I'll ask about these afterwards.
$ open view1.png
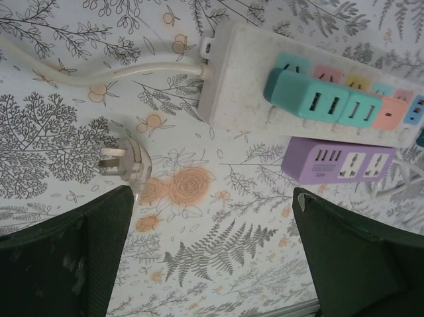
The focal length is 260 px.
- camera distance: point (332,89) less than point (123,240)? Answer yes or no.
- no
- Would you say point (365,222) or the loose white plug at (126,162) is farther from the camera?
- the loose white plug at (126,162)
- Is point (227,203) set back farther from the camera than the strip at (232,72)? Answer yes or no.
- yes
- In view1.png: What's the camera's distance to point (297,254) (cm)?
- 40.7 centimetres
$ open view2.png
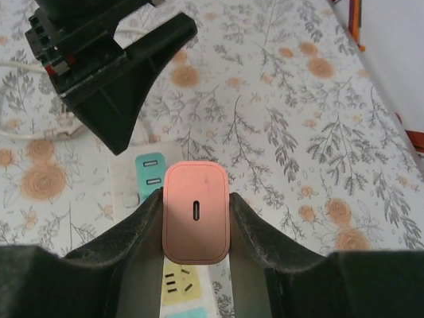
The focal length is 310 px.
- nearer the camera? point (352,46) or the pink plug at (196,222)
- the pink plug at (196,222)
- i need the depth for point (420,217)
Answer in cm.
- 36.9 centimetres
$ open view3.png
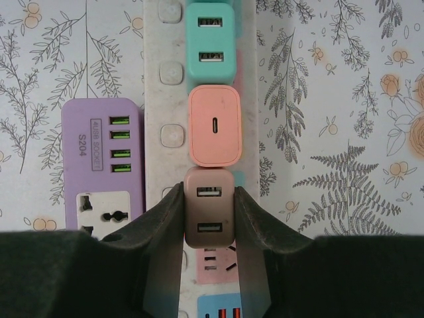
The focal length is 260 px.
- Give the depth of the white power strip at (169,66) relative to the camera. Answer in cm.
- 17.3 centimetres
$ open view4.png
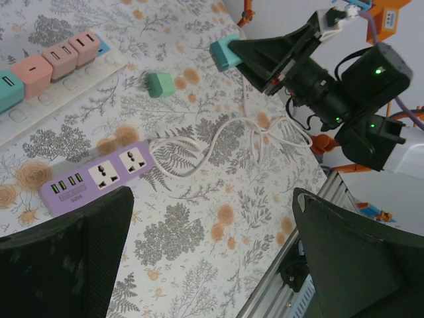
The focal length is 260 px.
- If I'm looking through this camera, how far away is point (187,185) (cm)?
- 48.2 centimetres
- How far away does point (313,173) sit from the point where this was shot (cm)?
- 73.2 centimetres
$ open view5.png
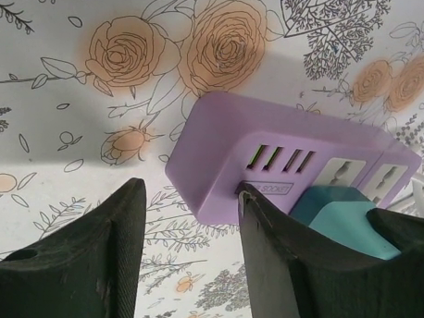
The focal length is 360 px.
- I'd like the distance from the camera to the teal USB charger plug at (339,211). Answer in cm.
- 16.4 centimetres
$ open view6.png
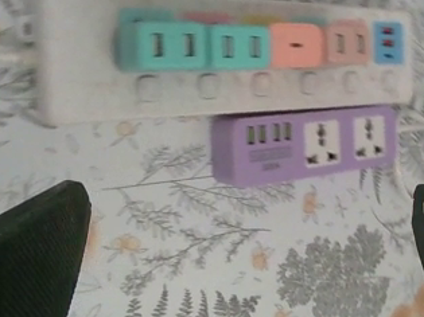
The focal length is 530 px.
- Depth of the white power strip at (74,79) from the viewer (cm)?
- 30.3 centimetres
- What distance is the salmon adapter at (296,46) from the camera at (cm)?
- 32.4 centimetres
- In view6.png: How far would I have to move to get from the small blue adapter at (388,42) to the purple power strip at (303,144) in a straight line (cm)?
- 11.9 centimetres
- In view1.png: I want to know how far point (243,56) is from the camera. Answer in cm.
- 18.5 centimetres
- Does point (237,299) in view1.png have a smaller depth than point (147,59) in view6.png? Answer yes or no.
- no
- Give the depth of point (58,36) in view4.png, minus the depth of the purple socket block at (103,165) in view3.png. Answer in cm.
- 25.1 centimetres
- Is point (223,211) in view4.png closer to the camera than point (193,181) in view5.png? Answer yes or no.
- no
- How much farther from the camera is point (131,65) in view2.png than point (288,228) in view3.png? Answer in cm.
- 11.6 centimetres
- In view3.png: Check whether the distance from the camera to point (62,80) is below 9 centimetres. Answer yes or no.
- no
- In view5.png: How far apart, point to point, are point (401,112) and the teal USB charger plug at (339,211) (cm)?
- 12.3 centimetres
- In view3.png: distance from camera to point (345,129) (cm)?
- 21.9 centimetres
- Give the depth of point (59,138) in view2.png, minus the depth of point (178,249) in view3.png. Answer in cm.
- 25.5 centimetres
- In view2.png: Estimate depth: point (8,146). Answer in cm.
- 34.4 centimetres
